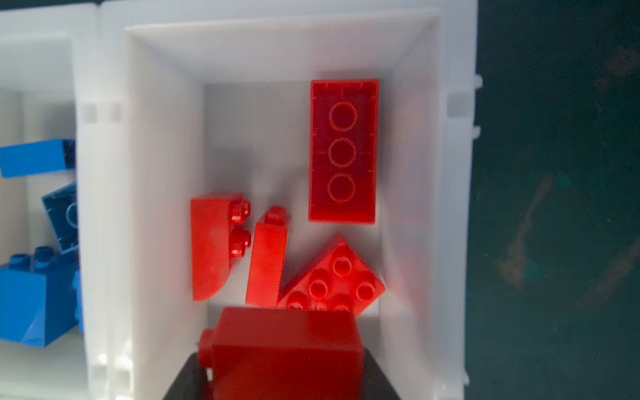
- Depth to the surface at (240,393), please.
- About 8.2 cm
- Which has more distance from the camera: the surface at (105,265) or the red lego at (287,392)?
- The surface at (105,265)
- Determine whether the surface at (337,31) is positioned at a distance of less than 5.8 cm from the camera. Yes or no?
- No
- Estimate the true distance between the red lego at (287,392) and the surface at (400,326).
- About 7.9 cm
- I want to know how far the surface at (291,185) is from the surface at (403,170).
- About 6.3 cm
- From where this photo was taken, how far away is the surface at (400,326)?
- About 14.9 cm
